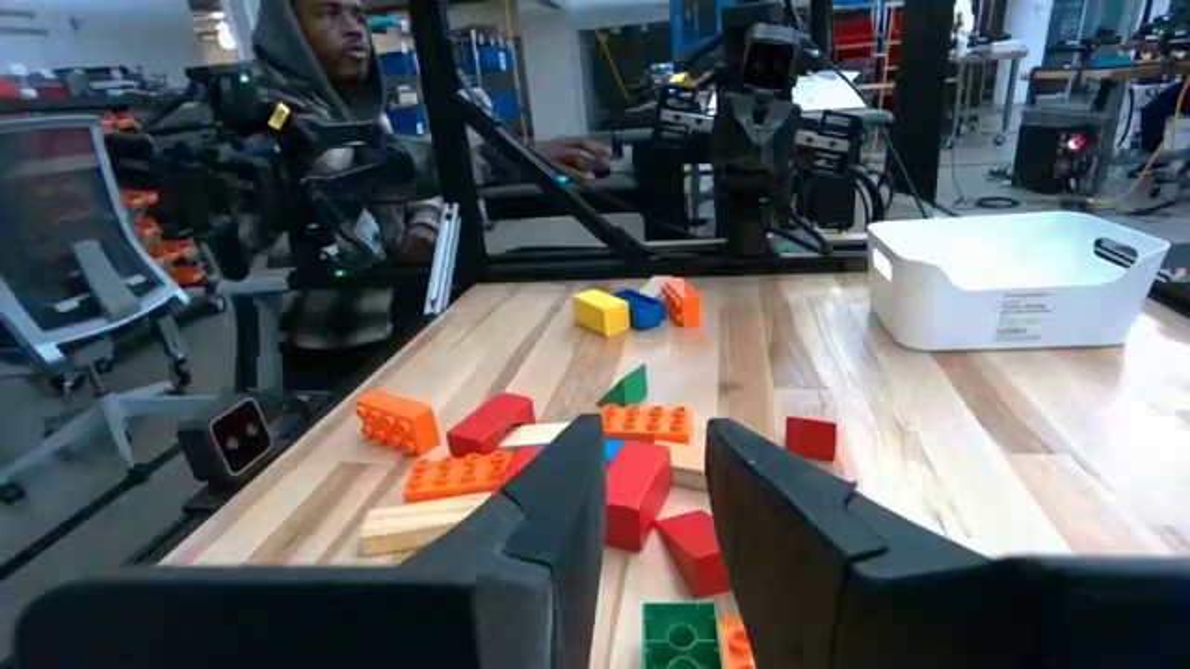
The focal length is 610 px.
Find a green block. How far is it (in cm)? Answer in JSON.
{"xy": [679, 638], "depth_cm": 25.5}
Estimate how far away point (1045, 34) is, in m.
4.143
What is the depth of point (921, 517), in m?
0.330
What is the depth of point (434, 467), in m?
0.377
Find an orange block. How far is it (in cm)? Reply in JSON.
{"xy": [398, 419], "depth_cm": 42.8}
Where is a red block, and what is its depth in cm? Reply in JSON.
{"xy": [506, 411], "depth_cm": 42.1}
